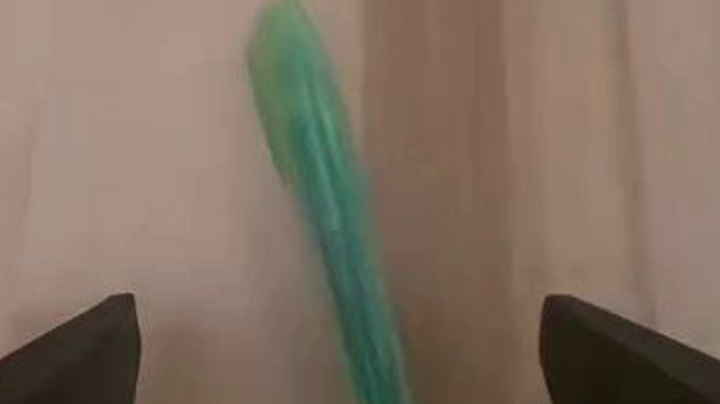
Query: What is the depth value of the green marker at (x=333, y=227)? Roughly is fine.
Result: ~5 in
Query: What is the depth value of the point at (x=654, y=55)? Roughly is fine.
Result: ~5 in
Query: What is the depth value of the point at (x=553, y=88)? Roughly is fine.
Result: ~5 in
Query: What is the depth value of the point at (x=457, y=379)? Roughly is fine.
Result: ~5 in
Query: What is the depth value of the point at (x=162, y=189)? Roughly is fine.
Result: ~5 in
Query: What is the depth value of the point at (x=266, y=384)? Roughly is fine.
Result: ~5 in
